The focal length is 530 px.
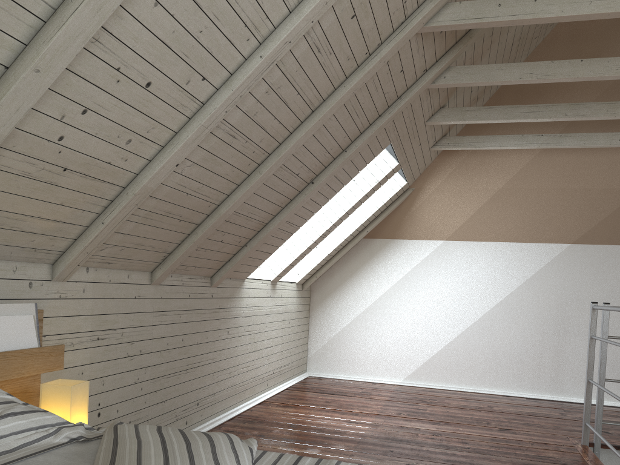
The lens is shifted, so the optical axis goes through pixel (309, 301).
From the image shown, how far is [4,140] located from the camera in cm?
123

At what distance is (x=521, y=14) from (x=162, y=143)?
4.72ft

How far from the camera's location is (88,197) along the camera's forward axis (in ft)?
5.32

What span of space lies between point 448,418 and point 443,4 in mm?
2466

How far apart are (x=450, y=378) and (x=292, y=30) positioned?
11.9 feet

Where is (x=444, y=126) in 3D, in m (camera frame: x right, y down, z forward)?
(0.92, -1.20, 3.65)

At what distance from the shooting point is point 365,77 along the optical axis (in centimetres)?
213

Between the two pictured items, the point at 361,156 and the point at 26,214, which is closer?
the point at 26,214

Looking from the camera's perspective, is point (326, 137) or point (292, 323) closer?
point (326, 137)

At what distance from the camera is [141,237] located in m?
2.05

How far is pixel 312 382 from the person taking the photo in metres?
4.59

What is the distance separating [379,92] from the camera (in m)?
2.46

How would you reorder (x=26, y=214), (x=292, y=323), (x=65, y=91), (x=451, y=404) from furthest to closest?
(x=292, y=323)
(x=451, y=404)
(x=26, y=214)
(x=65, y=91)

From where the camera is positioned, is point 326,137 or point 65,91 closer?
point 65,91

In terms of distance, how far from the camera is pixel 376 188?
377cm

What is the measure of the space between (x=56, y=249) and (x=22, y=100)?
0.68 m

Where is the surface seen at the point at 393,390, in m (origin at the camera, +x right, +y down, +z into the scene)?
(0.70, 0.74, 4.45)

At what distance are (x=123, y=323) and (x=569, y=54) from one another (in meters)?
3.35

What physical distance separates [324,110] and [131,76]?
0.98 meters

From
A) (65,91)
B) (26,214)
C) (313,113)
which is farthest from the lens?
(313,113)

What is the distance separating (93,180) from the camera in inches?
61.9

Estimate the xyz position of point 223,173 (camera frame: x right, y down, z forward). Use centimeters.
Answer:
(-34, -50, 207)

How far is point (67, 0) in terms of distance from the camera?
1052 mm
